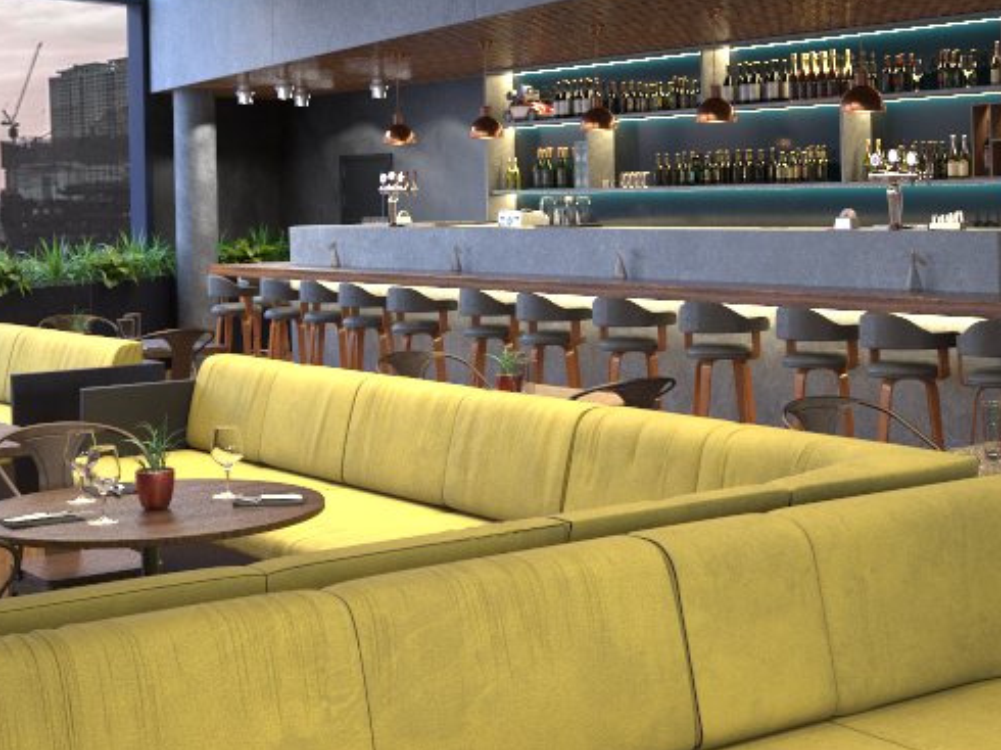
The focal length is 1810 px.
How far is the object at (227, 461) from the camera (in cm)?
538.5
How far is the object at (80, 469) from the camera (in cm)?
535.1
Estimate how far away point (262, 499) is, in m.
5.250
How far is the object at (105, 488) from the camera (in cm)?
499.8
